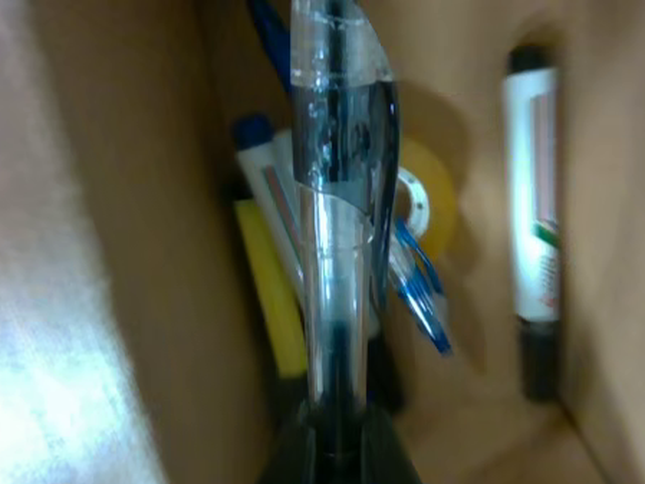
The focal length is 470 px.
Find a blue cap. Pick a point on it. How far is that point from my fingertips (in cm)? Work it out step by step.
Where the fingertips would meet: at (341, 428), depth: about 9.5 cm
Blue cap: at (252, 128), depth: about 15.2 cm
Forward = object depth - fingertip depth = 15.2 - 9.5 = 5.7 cm
Right of the fingertips: about -2.9 cm
Down from the fingertips: about -7.7 cm
Distance = sqrt(forward^2 + right^2 + down^2) = sqrt(5.7^2 + (-2.9)^2 + (-7.7)^2) = 10.0 cm
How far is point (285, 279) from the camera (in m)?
0.181
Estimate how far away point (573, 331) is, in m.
0.194
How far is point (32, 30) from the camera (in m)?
0.093
